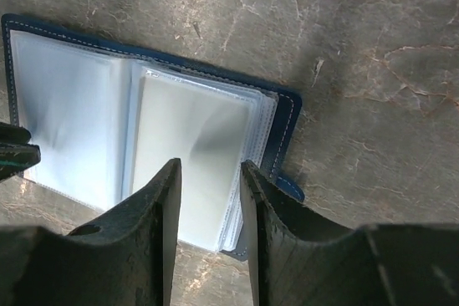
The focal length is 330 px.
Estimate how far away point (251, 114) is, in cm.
15.2
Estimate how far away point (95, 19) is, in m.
0.161
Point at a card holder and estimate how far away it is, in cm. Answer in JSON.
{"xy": [109, 109], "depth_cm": 17.0}
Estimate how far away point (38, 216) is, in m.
0.232
